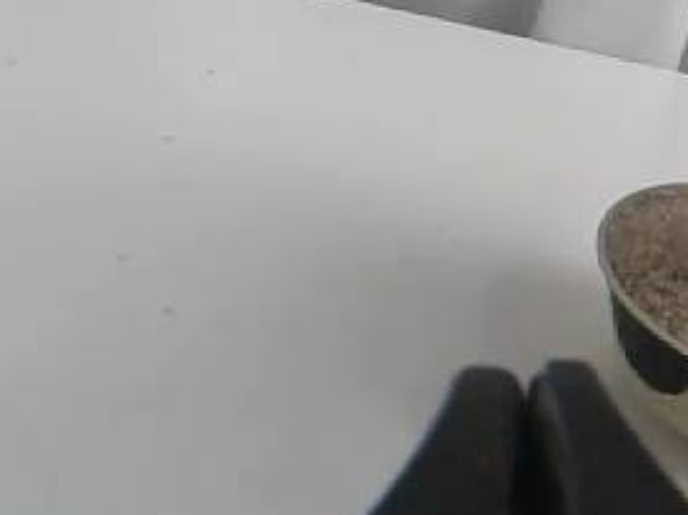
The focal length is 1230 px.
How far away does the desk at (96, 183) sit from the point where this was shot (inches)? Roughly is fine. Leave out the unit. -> 19
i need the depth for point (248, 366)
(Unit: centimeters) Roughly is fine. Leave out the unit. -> 42
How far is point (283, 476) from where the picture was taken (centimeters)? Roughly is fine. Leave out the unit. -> 38
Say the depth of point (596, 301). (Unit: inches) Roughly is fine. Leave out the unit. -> 19
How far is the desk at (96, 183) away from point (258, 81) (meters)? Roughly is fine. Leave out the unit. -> 0.12
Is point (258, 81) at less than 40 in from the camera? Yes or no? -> Yes
